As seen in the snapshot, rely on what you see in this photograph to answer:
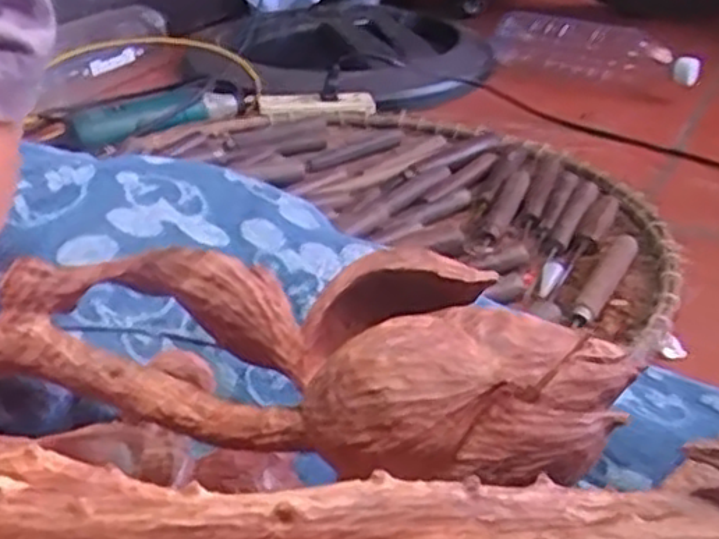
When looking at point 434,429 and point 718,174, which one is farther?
point 718,174

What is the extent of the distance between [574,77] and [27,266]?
96.0cm

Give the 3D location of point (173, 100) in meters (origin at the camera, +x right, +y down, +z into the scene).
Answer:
(-0.197, -0.179, 0.964)

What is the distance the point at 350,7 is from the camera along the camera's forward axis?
1.152 meters

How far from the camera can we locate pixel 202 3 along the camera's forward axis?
1340 millimetres

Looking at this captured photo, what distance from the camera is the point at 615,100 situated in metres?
1.069

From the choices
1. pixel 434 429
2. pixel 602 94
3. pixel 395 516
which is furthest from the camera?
pixel 602 94

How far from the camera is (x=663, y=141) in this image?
3.206 ft

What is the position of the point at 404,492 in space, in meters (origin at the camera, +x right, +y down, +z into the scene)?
(0.007, 0.035, 0.143)

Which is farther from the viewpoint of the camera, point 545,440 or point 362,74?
point 362,74

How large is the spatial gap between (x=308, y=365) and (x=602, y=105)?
96.7 cm

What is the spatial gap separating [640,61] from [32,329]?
0.928m

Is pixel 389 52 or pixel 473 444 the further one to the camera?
pixel 389 52

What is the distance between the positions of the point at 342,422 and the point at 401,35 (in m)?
0.963

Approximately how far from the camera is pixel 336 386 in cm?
16.9

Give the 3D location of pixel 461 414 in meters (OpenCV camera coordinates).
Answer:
(0.018, 0.026, 0.164)

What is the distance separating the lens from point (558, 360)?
0.172 meters

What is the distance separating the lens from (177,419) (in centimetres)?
19.8

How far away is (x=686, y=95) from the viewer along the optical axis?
101.4 cm

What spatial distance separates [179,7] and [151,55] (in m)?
0.164

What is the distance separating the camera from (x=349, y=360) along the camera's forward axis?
17.0 centimetres

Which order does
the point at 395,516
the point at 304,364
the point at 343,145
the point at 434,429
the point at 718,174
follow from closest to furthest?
the point at 395,516, the point at 434,429, the point at 304,364, the point at 718,174, the point at 343,145

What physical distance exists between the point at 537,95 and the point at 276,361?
35.66 inches
